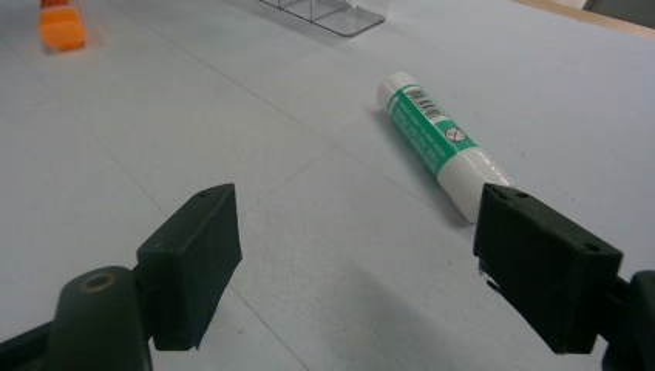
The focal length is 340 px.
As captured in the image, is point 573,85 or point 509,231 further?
point 573,85

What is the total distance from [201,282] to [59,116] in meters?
0.20

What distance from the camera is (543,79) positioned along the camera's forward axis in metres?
0.25

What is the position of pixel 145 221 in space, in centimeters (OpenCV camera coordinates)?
(-8.4, 1.7, 15.6)

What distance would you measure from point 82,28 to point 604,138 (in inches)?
14.62

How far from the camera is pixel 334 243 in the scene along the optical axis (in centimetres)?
15.1

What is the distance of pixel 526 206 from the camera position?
3.15 inches

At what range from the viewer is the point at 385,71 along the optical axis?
0.25 metres

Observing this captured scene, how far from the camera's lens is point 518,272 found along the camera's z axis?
0.261ft

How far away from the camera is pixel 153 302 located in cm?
6.6

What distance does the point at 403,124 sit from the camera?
0.611 ft

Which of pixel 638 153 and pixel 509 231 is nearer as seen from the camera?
pixel 509 231

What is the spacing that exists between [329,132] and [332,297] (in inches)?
3.98

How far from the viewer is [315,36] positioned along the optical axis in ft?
0.92

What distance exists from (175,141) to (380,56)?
6.50 inches

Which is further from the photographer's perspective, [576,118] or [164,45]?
[164,45]

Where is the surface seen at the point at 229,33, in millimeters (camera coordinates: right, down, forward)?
(-82, -128, 281)

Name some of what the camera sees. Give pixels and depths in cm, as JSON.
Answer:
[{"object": "orange block", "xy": [61, 25], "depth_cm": 24.4}]
